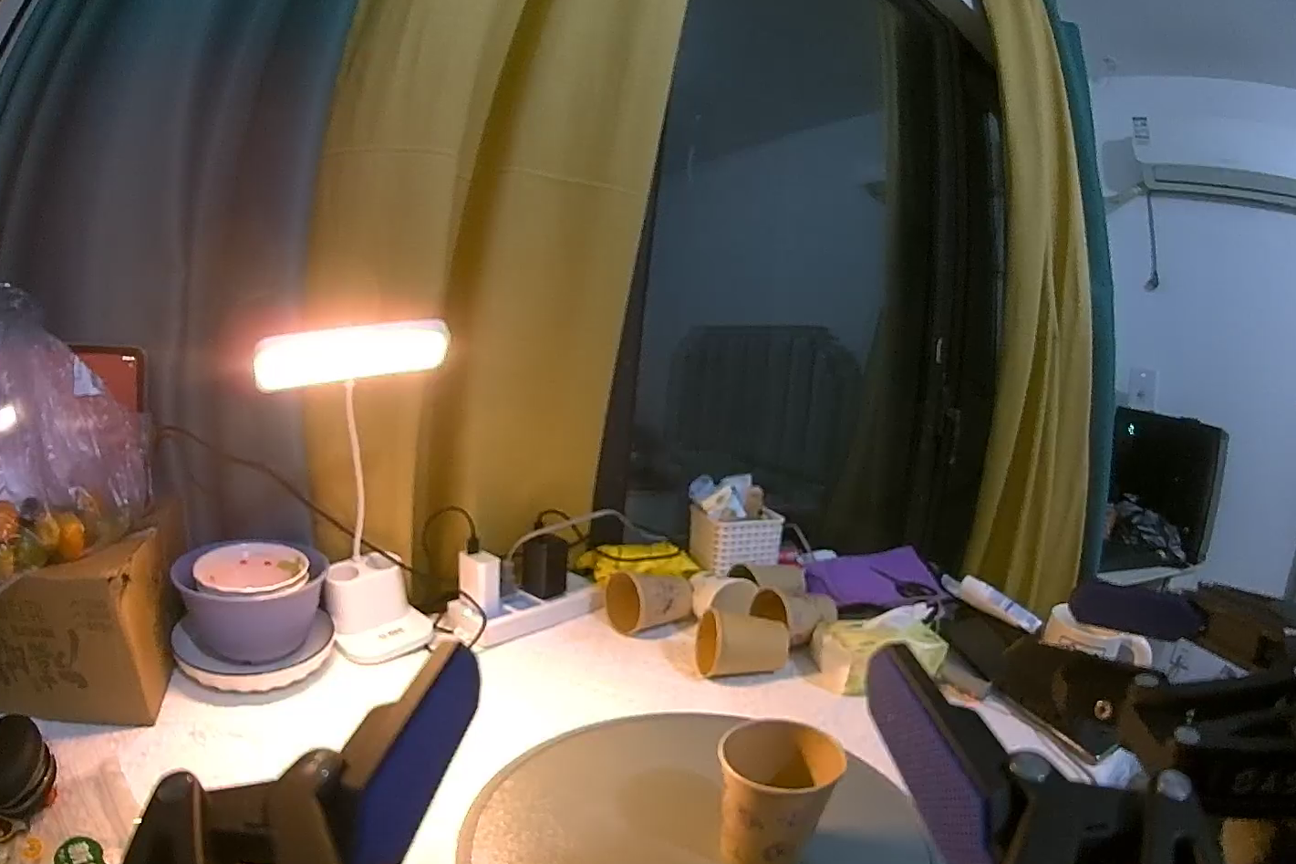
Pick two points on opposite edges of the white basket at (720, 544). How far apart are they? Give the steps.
Physical span ≈ 11.8 cm
Edge pixels: (690, 538), (779, 544)
Span in pixels = √((779 − 690)² + (544 − 538)²) = 89 px
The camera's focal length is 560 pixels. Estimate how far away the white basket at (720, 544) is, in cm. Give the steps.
Distance from the camera = focal length × physical span ÷ span in pixels = 560 × 11.8 ÷ 89 = 74.2 cm
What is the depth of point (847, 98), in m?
1.01
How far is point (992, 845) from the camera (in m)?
0.06
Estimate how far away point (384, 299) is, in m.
0.45
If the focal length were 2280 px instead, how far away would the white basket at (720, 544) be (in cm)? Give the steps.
Distance from the camera = focal length × physical span ÷ span in pixels = 2280 × 11.8 ÷ 89 = 302.3 cm
